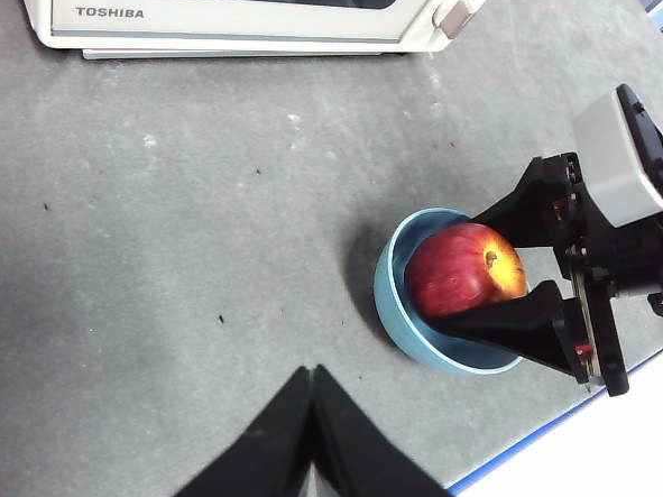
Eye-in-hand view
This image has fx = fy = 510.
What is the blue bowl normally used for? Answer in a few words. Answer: Holding food
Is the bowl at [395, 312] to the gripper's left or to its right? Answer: Right
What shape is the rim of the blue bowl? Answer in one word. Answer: Round
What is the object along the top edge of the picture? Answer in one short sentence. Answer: It is a white Toshiba appliance that looks like an oven.
